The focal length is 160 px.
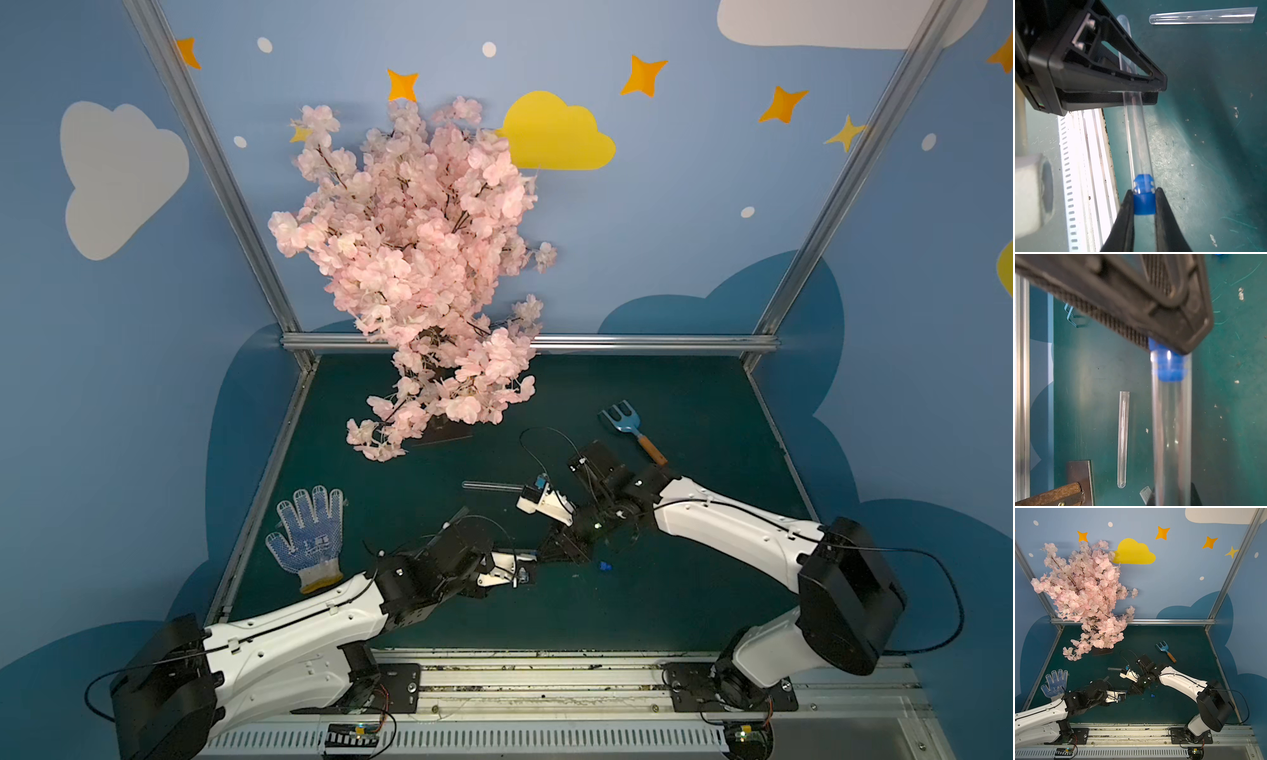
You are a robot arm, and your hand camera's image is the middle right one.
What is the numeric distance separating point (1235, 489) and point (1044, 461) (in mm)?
582

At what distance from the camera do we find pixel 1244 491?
12.1cm

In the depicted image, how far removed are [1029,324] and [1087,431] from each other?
370 millimetres

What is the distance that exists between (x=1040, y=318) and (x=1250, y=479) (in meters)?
0.643

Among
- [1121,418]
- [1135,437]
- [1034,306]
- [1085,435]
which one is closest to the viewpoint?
[1135,437]

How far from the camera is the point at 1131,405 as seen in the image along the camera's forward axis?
254 millimetres

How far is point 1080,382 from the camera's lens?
401 mm

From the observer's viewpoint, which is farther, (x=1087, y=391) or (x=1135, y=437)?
(x=1087, y=391)

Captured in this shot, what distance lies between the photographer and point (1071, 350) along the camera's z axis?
0.455 meters

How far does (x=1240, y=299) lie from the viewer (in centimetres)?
14.2

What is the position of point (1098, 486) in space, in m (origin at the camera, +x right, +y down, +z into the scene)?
(-0.081, 0.199, 0.314)

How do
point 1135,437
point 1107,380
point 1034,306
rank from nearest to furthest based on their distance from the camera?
point 1135,437
point 1107,380
point 1034,306

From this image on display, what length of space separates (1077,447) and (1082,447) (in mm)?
26

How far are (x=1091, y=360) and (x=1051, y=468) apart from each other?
0.382m

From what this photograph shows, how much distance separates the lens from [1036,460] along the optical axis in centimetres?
52.6

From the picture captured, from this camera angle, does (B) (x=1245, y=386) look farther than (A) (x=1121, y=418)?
No

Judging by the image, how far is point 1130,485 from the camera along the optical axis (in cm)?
24.3

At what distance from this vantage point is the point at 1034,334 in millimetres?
554

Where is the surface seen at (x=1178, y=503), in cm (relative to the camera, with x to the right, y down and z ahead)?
(1.5, 4.8, 5.9)

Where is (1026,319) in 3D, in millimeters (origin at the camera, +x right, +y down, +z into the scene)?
(-290, -145, 501)

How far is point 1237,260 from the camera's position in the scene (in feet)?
0.484

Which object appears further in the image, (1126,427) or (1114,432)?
(1114,432)

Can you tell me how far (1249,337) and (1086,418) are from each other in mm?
342
